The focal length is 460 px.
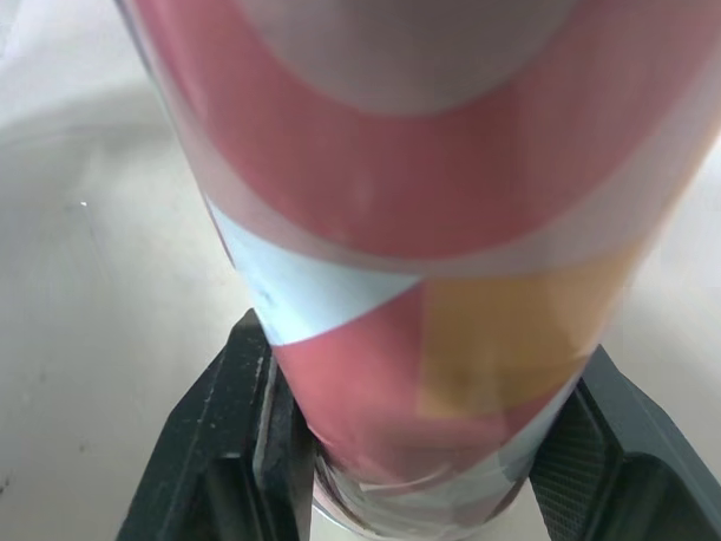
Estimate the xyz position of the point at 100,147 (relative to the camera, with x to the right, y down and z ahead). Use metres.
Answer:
(-0.137, -0.065, 0.243)

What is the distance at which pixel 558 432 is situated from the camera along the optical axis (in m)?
0.068

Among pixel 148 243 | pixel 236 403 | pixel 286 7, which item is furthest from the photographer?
pixel 148 243

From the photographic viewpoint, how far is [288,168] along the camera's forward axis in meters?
0.047

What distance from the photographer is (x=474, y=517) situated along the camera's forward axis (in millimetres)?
76

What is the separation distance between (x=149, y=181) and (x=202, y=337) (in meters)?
0.102

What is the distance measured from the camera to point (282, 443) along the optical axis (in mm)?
60

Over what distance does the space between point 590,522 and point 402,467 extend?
0.090ft

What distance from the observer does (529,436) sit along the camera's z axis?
0.064 meters

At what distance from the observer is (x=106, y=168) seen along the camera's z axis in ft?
0.747

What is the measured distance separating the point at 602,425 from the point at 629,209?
29 millimetres

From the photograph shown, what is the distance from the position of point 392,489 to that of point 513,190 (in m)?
0.045

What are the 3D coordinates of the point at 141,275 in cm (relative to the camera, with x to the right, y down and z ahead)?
(-8.2, 0.2, 17.2)

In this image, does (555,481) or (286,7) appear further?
(555,481)

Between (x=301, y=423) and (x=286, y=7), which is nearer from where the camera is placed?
(x=286, y=7)

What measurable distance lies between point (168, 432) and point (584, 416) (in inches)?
2.19

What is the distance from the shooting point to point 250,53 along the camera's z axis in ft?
0.135

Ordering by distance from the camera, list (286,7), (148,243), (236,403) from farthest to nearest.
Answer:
(148,243)
(236,403)
(286,7)

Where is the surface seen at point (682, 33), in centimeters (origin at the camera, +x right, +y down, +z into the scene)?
(2.8, -2.1, 4.1)

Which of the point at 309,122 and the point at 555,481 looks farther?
the point at 555,481

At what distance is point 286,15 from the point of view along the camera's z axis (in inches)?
1.51

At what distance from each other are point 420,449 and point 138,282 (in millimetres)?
144

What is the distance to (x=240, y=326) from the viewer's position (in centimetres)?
7.5
